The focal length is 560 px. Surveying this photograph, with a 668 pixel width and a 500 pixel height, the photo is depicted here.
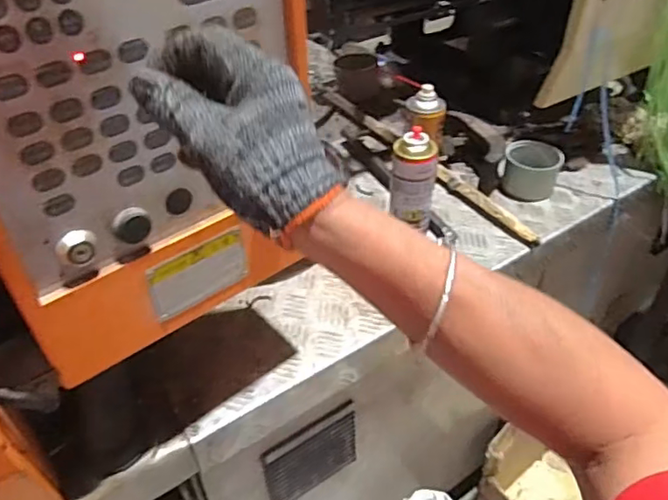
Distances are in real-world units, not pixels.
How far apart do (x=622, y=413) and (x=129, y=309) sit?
1.278 feet

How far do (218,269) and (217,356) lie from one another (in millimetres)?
240

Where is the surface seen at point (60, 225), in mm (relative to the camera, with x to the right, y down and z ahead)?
(-208, -19, 426)

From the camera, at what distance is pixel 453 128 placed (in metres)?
1.064

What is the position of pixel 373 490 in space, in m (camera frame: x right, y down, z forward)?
(0.078, 0.474, 1.105)

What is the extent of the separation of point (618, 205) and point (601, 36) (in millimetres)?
306

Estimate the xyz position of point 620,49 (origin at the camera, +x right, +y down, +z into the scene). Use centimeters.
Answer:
(48.9, -34.3, 95.9)

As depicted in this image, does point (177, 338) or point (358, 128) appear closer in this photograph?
point (177, 338)

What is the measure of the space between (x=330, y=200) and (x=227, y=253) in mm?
276

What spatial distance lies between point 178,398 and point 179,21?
45.3cm

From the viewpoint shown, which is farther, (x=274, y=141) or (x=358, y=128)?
(x=358, y=128)

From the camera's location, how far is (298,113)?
286mm

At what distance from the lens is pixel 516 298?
295 mm

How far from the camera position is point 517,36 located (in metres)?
1.052

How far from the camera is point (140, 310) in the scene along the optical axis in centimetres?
50.2

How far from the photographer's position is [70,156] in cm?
40.3

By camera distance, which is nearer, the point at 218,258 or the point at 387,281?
the point at 387,281

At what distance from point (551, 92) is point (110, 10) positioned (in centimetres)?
73.9

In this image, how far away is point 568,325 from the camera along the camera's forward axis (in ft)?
0.963

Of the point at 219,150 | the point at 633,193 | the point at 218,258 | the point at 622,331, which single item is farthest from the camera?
the point at 622,331

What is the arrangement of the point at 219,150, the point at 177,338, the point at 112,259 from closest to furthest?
the point at 219,150 < the point at 112,259 < the point at 177,338

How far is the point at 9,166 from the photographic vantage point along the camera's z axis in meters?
0.377

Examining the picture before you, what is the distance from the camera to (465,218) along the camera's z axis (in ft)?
3.113
